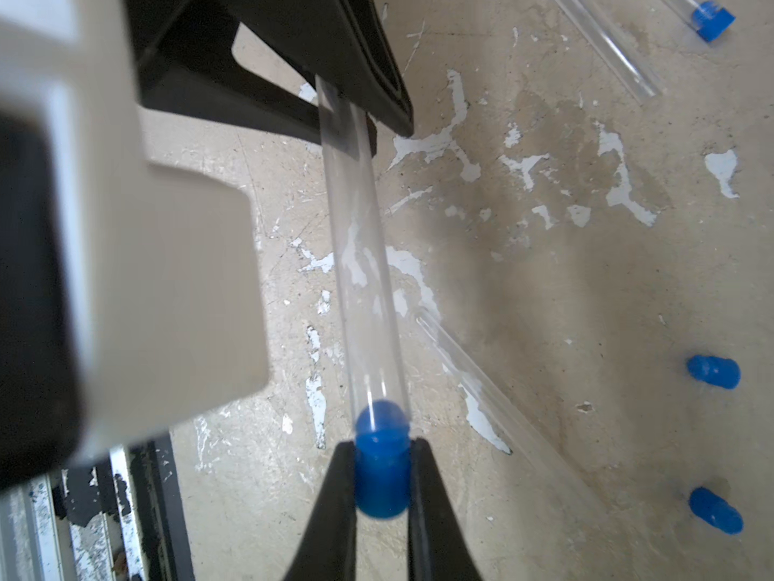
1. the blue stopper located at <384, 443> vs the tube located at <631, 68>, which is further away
The tube
